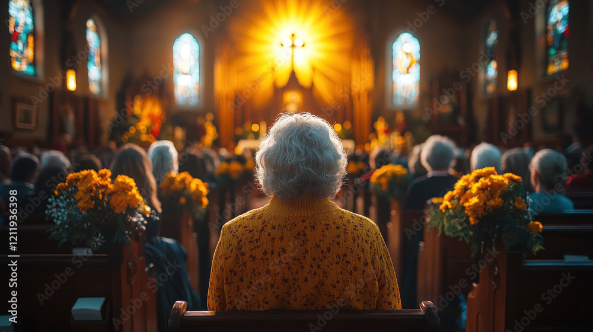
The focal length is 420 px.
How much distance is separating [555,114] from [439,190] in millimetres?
7089

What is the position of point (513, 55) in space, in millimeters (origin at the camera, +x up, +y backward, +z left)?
(2827, -10633, -5555)

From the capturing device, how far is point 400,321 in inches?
46.4

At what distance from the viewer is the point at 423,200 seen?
11.1 feet

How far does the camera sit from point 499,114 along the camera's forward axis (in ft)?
37.6

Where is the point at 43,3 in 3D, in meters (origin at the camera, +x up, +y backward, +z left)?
(3.55, -9.07, 5.51)

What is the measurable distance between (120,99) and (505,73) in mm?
11125

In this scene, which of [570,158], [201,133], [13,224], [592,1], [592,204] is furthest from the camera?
[201,133]

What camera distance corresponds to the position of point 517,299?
6.07 feet

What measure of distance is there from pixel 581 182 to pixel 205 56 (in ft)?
40.7

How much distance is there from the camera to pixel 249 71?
14562 millimetres

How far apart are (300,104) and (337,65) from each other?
2106 millimetres

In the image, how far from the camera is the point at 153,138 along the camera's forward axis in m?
11.8

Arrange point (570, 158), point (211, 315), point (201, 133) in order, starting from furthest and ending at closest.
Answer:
1. point (201, 133)
2. point (570, 158)
3. point (211, 315)

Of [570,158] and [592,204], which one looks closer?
[592,204]

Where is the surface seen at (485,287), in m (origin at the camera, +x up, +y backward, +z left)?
(-0.57, -1.94, -0.88)

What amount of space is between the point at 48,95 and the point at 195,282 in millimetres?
7700

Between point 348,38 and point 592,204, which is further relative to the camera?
point 348,38

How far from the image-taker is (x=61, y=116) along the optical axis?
9.47 metres

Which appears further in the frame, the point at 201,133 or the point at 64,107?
the point at 201,133

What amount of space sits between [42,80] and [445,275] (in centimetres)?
928

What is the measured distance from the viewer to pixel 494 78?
12125 millimetres

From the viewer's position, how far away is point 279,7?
14.7m
